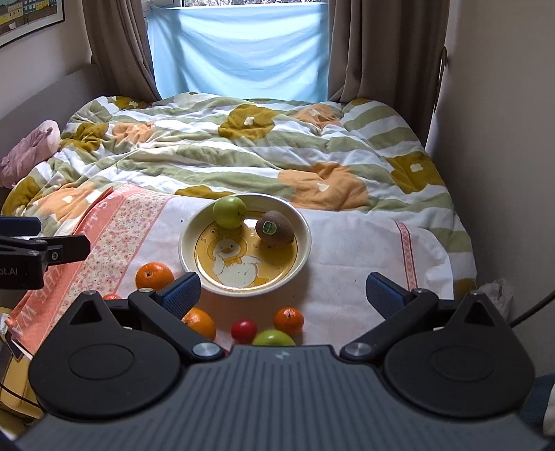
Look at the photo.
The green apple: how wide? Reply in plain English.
5.5 cm
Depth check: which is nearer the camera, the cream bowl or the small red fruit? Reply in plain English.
The small red fruit is closest.
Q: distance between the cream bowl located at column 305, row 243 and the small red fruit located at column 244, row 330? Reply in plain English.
~15.6 cm
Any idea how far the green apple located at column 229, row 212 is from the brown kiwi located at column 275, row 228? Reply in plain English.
Somewhere around 7.9 cm.
